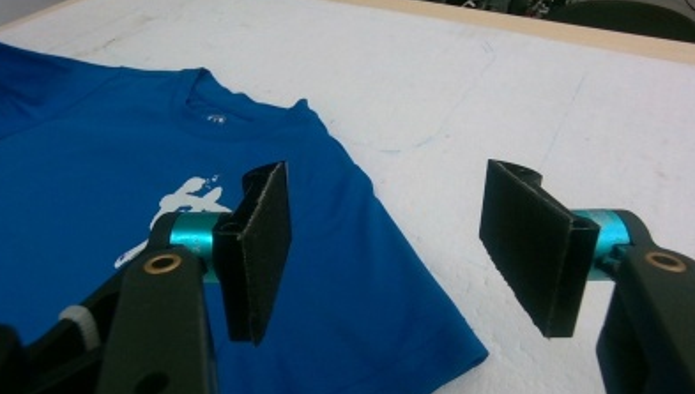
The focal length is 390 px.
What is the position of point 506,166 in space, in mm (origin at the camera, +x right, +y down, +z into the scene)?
(41, -8, 99)

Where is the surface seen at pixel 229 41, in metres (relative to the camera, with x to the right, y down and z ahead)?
(-0.128, -0.168, 0.411)

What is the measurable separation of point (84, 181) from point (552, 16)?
961 mm

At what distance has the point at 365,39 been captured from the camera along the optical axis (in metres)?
0.378

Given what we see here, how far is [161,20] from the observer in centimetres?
47.6

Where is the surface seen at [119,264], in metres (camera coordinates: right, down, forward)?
(-0.131, 0.039, 0.220)

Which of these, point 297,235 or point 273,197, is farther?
point 297,235

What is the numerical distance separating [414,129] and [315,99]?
0.090 meters

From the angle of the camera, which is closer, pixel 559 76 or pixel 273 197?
pixel 273 197

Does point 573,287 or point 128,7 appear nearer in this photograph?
point 573,287

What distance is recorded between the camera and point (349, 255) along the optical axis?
20.6cm

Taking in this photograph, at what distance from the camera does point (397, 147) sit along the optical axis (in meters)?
0.265

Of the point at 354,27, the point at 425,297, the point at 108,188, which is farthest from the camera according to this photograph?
the point at 354,27

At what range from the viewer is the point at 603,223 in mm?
79

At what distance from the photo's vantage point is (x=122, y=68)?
384 millimetres

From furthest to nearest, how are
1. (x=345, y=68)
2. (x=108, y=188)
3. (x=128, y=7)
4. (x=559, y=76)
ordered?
(x=128, y=7)
(x=345, y=68)
(x=559, y=76)
(x=108, y=188)

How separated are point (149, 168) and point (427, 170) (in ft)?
0.641

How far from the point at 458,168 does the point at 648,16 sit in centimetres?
87.7

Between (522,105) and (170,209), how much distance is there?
0.256 meters

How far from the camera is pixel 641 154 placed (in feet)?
0.774

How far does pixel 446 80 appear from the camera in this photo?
12.35 inches

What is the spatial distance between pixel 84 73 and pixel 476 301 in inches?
16.37

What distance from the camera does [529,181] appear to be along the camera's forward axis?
92 mm
